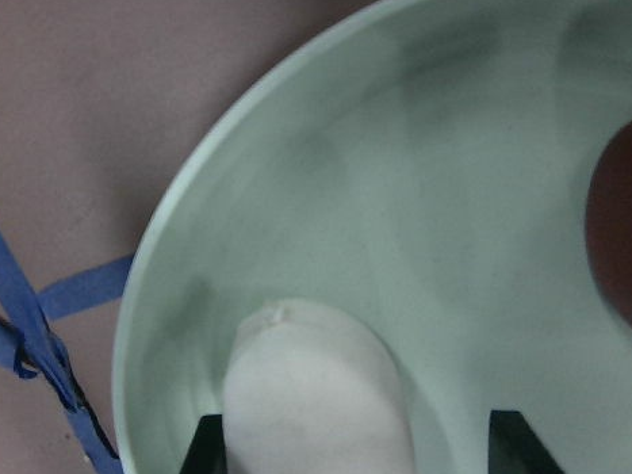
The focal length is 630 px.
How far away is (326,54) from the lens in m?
0.159

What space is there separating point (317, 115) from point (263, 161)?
0.019m

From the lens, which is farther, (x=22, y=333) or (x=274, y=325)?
(x=22, y=333)

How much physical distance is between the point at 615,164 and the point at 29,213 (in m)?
0.165

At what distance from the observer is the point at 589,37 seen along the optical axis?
0.157 m

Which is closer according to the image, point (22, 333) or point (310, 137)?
point (310, 137)

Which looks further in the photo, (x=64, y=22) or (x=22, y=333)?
(x=22, y=333)

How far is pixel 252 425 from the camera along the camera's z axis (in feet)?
0.511

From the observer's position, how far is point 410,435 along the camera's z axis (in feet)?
0.555

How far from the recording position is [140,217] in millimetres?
183

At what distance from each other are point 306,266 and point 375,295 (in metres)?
0.022

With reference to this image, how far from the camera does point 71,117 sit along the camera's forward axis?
174 millimetres

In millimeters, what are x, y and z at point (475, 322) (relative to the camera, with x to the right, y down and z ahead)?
(47, 25, 186)

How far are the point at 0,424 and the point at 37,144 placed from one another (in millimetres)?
96

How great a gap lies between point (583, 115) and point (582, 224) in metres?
0.031

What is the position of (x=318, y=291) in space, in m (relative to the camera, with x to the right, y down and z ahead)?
(0.001, 0.016, 0.182)

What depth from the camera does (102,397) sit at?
20.3 centimetres

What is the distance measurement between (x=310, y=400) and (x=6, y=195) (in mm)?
105

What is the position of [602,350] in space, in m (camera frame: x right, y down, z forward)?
(0.085, 0.034, 0.189)

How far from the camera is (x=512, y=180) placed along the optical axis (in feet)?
0.566

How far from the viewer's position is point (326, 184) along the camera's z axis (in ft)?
0.567
